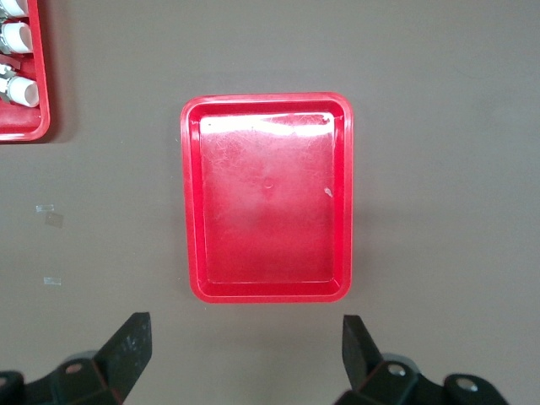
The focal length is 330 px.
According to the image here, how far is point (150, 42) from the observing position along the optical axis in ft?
1.70

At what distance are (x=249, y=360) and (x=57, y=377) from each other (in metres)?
0.54

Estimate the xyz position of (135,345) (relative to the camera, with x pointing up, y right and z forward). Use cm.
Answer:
(-5.8, -5.6, 13.2)

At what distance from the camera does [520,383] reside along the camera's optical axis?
573 mm

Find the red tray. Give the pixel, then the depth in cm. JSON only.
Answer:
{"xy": [270, 202], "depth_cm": 54.4}

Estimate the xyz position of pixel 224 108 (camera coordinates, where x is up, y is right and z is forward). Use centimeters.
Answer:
(15.0, -7.4, 51.1)

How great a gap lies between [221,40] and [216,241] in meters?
0.33

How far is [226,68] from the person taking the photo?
1.701ft

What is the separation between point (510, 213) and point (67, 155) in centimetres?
74.7

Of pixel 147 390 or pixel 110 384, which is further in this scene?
pixel 147 390

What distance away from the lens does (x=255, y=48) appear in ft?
1.68

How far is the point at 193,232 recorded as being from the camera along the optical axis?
52.6 cm

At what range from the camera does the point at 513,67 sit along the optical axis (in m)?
0.50

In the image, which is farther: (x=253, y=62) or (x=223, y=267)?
(x=223, y=267)

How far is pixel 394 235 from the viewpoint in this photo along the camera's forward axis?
546mm

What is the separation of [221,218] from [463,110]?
0.43 m

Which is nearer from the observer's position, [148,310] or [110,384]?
[110,384]

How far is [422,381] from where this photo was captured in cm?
10.4
